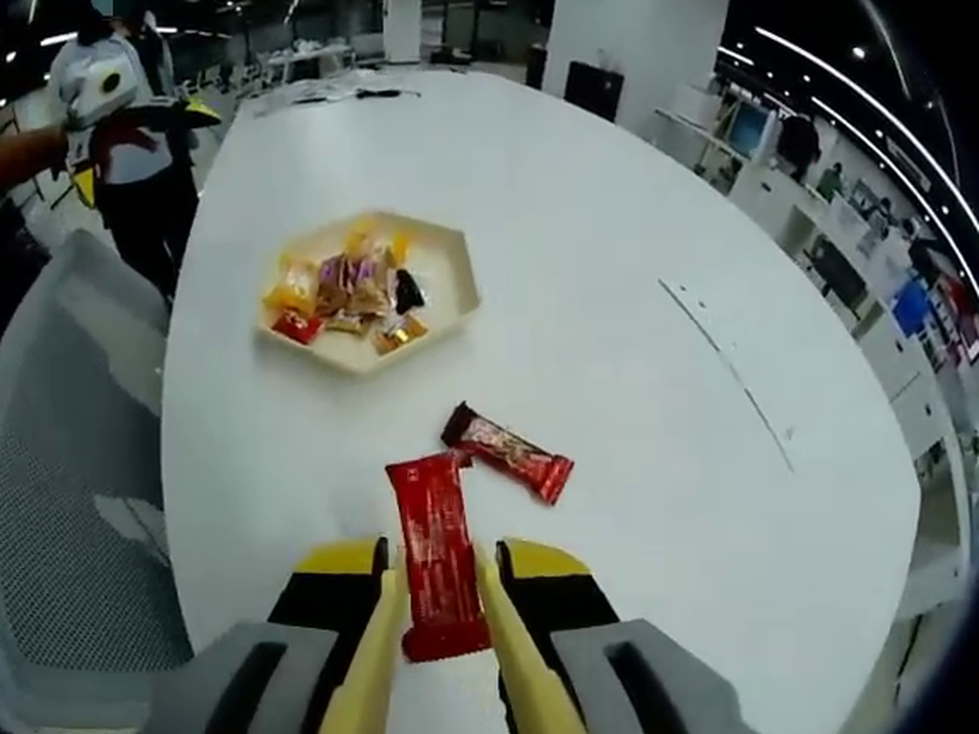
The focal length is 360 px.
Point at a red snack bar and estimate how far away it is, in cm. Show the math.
Location: (541, 469)
Endpoints: (449, 422), (564, 484)
Apparent size = sqrt((564 - 449)^2 + (484 - 422)^2) = 131 px
Physical size ≈ 9.4 cm
Depth = focal length * physical size / apparent size = 360 * 9.4 / 131 = 25.8 cm
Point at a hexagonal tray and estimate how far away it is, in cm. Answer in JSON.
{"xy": [439, 262], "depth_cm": 36.5}
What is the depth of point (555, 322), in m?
0.34
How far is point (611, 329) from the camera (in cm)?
33.9
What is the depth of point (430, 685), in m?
0.17
